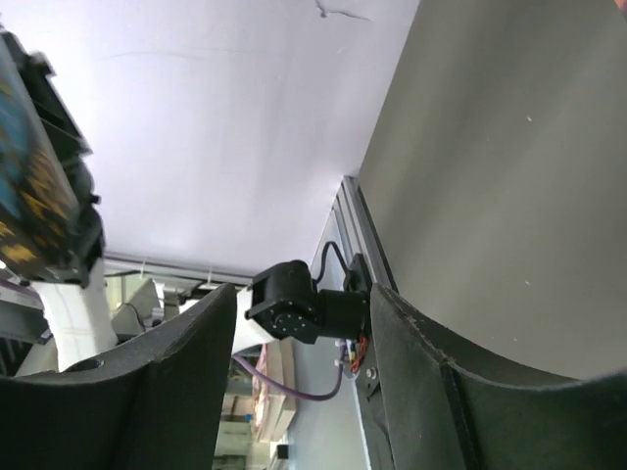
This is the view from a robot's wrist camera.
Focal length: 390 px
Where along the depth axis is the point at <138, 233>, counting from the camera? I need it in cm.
Close to 78.1 cm.
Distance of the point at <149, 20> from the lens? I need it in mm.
Around 550 mm.
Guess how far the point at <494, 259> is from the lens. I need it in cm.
The camera is 29.4 cm from the point at <494, 259>.
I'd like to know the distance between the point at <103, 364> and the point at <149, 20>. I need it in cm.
It's about 61.9 cm.
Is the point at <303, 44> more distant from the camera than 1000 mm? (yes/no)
No.
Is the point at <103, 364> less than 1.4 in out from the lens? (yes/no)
No.
